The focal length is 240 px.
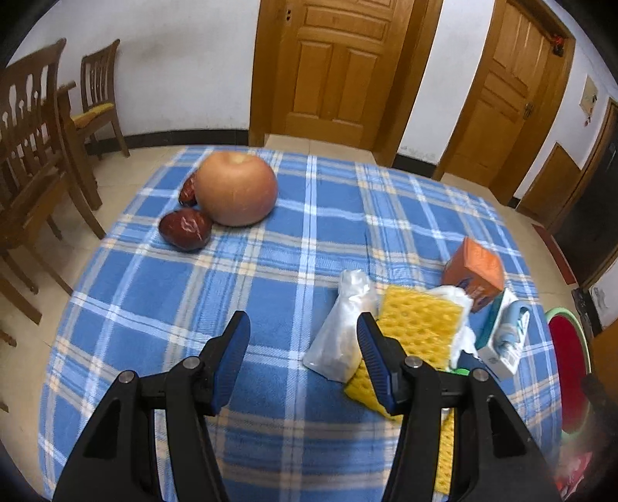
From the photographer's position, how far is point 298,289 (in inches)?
7.14

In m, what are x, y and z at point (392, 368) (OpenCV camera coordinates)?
(0.030, 0.040, 0.073)

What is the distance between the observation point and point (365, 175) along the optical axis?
301 millimetres

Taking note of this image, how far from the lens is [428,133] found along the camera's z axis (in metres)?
1.283

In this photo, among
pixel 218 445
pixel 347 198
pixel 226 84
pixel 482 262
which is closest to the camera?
pixel 218 445

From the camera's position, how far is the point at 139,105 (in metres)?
1.084

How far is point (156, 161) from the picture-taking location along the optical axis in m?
1.259

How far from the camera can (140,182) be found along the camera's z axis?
111.6 centimetres

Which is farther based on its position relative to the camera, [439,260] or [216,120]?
[216,120]

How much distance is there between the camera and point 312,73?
1219mm

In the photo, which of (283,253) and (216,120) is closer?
(283,253)

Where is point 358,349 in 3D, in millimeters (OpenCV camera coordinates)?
(31, 56, 131)

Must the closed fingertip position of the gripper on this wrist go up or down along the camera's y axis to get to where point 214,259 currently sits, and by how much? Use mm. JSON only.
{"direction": "up", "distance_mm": 32}

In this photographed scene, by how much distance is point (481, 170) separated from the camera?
5.356 feet

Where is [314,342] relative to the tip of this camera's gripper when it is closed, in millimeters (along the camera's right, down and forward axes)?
(6, 21, 15)

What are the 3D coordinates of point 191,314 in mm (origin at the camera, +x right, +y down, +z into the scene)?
(-84, 43, 154)

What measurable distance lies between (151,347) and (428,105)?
1.663 metres

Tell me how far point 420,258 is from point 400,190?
4.56 inches

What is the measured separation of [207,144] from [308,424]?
1.687 meters

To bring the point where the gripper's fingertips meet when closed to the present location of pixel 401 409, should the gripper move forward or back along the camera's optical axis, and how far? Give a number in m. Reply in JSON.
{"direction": "back", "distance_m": 0.069}

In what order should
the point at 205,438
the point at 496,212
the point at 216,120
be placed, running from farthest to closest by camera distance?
the point at 216,120 → the point at 496,212 → the point at 205,438

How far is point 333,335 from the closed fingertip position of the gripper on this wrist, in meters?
0.020

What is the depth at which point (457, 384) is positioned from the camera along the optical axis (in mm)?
63

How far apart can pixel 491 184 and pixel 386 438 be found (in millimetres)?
2528

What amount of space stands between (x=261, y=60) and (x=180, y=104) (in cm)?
59.5

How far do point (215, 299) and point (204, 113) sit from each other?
5.042ft

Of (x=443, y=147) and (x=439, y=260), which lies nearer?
(x=439, y=260)
